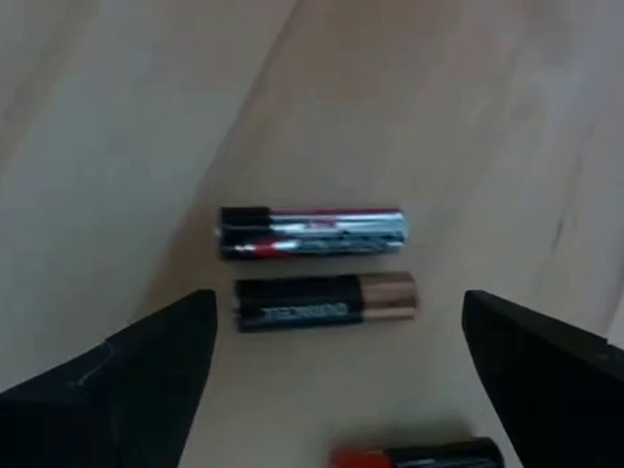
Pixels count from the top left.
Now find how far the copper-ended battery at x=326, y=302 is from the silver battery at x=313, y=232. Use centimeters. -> about 1.8 centimeters
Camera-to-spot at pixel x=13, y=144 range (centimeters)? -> about 10.6 centimeters
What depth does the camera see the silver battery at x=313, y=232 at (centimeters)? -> about 10.9 centimeters
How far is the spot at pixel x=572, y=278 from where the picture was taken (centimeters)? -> about 14.0 centimeters
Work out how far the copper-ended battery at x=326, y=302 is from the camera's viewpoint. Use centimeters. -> about 10.9 centimeters
